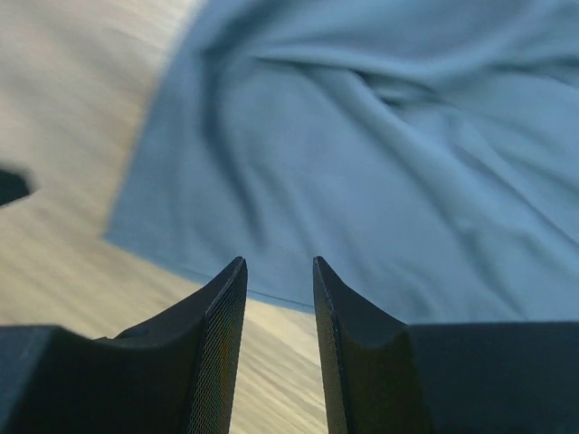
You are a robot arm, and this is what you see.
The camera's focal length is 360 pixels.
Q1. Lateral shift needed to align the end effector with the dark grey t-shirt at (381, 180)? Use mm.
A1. Right by 61 mm.

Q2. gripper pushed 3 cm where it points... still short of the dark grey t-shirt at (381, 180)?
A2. Yes.

